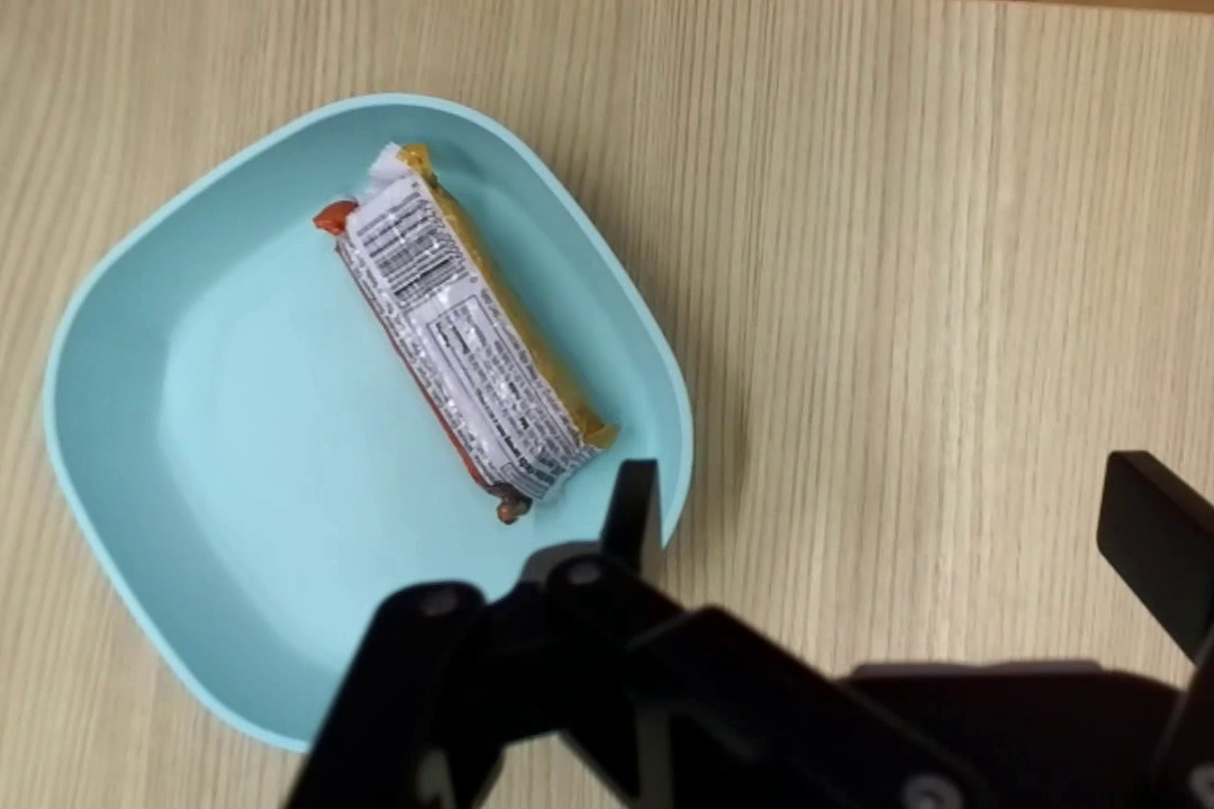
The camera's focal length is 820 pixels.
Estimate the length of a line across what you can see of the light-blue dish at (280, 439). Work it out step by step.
True size ≈ 18.6 cm
Edge pixels: (94, 551), (615, 255)
Apparent size = sqrt((615 - 94)^2 + (551 - 255)^2) = 599 px
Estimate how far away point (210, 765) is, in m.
0.28
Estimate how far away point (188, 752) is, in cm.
28.3
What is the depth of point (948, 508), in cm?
27.8
